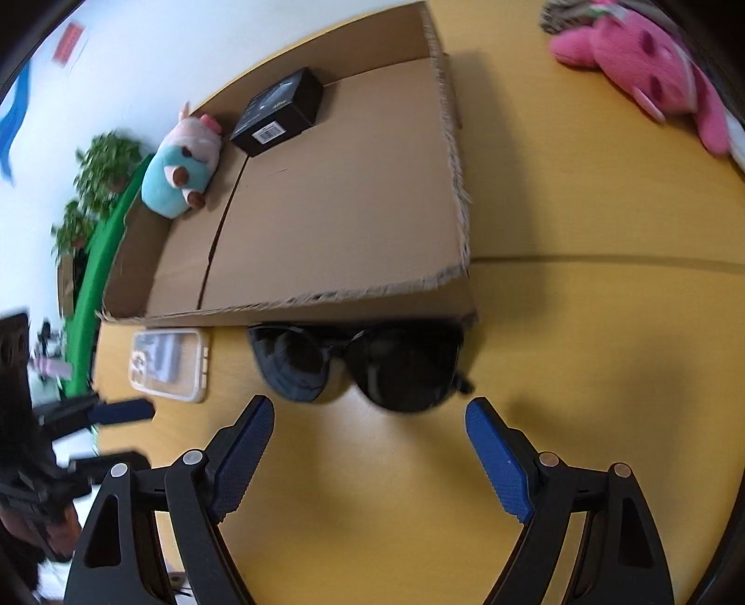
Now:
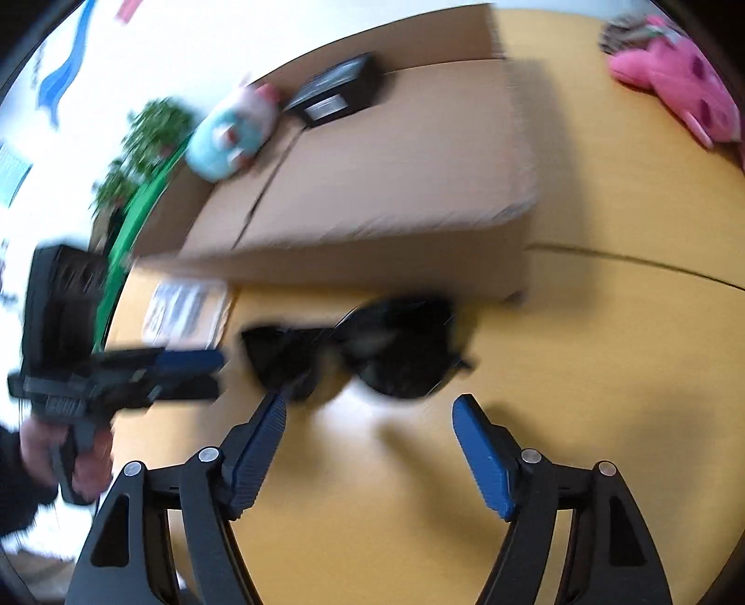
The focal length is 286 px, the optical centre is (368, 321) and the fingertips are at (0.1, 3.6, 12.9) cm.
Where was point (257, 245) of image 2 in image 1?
[222, 309]
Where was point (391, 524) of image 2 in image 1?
[404, 512]
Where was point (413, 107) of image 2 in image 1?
[354, 126]
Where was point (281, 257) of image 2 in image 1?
[248, 317]
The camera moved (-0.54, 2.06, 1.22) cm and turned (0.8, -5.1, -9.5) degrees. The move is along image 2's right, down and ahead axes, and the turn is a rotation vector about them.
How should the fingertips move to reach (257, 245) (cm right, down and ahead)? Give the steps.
In image 1: (222, 309)
Lens distortion: small
Without the rotation = (222, 309) rotated by (-0.8, 5.1, 9.5) degrees = (256, 292)
Shift in y = 292 - 245 = 47 px
Pixels from centre = 292 - 321 = -29 px
Depth = (focal length * move down - pixels from centre * move ahead) / shift = (286 * 2.06 - (-29) * 1.22) / 47 = (589.16 - (-35.38)) / 47 = 624.54 / 47 = 13.3 cm
Right of the camera ≈ -5.6 cm
Down from the camera ≈ -3.8 cm
From the fingertips = (right, down, depth) - fingertips = (-5.6, -3.8, 13.3) - (0.1, 3.6, 12.9) = (-5.7, -7.4, 0.4) cm
Between the fingers? no
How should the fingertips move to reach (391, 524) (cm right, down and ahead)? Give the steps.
In image 1: (404, 512)
Lens distortion: too large to triangulate
Depth by eye ≈ 11.9 cm
Right of the camera ≈ 1.2 cm
Down from the camera ≈ 10.4 cm
From the fingertips = (right, down, depth) - fingertips = (1.2, 10.4, 11.9) - (0.1, 3.6, 12.9) = (1.1, 6.8, -1.0) cm
Between the fingers? no
